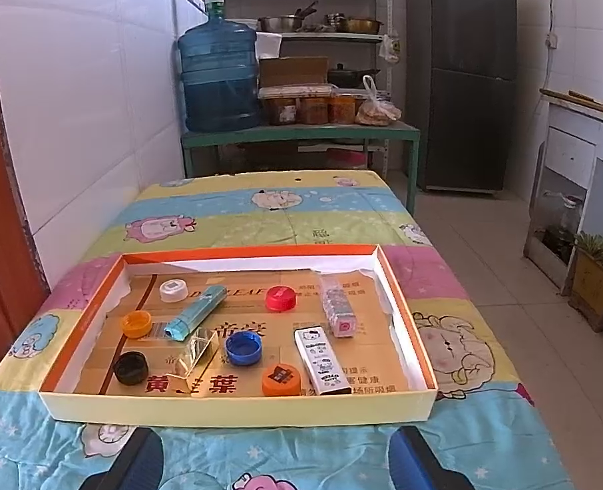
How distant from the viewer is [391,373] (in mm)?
318

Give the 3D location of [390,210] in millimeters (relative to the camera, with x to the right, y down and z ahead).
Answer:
(146, -60, 665)

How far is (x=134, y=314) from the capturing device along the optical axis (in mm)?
371

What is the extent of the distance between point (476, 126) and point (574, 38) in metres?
0.872

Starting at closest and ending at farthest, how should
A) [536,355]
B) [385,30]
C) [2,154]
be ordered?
[2,154]
[536,355]
[385,30]

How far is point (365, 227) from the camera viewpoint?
59.0cm

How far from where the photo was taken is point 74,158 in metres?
0.549

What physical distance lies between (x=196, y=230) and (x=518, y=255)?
1589 mm

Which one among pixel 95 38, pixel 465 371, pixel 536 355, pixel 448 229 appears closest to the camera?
pixel 465 371

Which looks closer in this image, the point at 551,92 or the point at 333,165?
the point at 551,92

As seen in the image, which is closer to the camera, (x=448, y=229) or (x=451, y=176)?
(x=448, y=229)

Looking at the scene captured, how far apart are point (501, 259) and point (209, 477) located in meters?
1.701

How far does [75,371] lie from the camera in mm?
307

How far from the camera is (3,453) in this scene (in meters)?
0.226

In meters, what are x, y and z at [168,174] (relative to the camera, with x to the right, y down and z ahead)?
(-0.377, -0.214, 1.124)

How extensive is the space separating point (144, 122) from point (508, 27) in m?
2.175

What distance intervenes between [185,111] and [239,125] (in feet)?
0.683

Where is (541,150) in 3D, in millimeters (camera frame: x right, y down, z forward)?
(1142, -508, 1694)

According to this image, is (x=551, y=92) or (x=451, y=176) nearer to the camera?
(x=551, y=92)

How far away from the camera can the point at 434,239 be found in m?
1.812

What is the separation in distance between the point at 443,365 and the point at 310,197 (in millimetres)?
442

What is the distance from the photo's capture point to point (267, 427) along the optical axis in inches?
10.57

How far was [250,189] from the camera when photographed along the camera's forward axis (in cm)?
76.3
